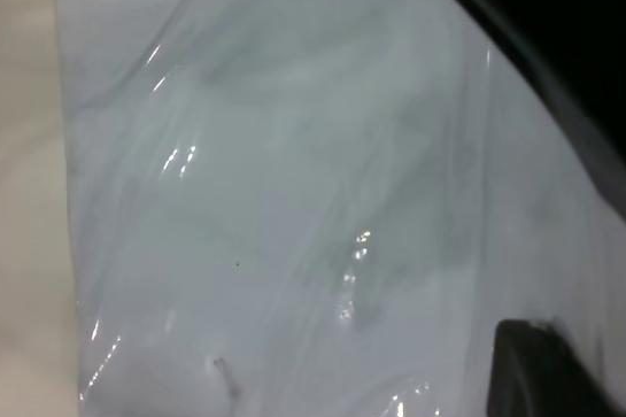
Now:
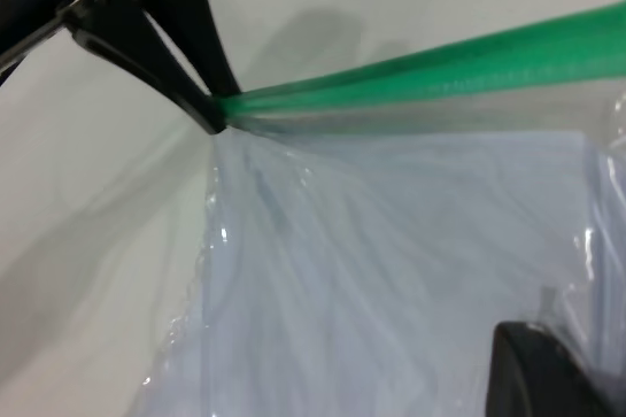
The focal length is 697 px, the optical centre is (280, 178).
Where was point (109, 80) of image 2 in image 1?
out of view
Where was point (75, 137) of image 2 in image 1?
out of view
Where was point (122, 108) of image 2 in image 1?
out of view
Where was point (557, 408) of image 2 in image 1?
on the gripper
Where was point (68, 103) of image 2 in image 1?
out of view
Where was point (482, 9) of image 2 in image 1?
out of view
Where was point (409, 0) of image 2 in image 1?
out of view
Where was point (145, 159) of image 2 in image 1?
out of view
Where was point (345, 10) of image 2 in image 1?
out of view
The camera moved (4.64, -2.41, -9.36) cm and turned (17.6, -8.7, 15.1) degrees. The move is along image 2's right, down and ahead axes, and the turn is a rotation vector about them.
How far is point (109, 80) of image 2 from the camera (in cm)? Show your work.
Same point in image 1: out of view, so can't triangulate
Depth by eye ≈ 61.0 cm
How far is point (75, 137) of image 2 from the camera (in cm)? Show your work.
Same point in image 1: out of view, so can't triangulate
Depth by eye ≈ 59.4 cm
